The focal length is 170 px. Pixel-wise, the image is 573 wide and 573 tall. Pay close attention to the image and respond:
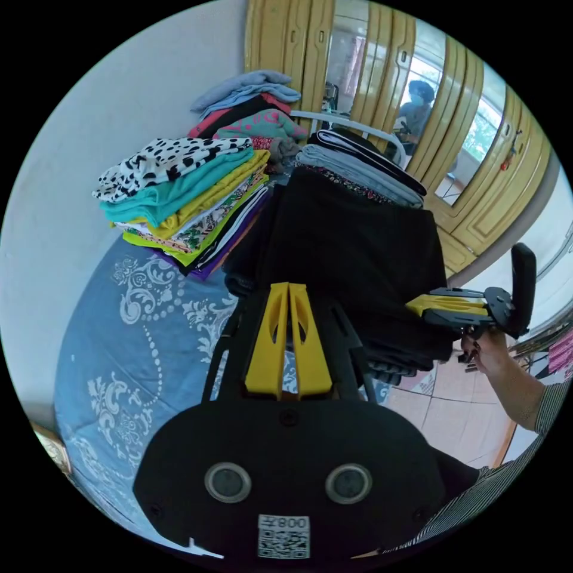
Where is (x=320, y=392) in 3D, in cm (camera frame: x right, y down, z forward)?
(1.3, 4.2, 6.1)

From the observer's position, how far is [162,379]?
0.410m

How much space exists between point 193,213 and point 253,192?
10.03 inches

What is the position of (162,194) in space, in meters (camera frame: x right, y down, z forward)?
(-0.277, -0.212, 0.269)

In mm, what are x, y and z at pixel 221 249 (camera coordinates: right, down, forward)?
(-219, -138, 521)

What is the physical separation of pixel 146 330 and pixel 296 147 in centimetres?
112.8

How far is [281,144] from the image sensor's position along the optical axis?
2.186ft

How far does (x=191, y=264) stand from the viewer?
0.463m

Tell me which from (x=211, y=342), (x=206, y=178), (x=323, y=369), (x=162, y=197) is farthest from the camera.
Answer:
(x=211, y=342)

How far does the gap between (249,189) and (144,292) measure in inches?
22.40

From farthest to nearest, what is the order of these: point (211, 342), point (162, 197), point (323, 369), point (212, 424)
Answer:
point (211, 342) > point (162, 197) > point (323, 369) > point (212, 424)

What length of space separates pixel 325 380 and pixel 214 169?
52.6 centimetres

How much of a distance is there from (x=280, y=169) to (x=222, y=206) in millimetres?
534

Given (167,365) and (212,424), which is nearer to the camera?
(212,424)

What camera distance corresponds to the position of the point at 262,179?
1.763 feet

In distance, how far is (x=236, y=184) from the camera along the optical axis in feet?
1.412

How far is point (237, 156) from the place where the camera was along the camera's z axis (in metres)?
0.405

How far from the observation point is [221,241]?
0.506 metres

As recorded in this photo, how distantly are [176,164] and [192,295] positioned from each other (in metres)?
0.407

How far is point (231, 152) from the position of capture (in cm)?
38.3

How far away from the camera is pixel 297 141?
72.5cm

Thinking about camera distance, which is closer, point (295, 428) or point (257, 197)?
point (295, 428)

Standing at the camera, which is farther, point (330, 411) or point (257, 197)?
point (257, 197)
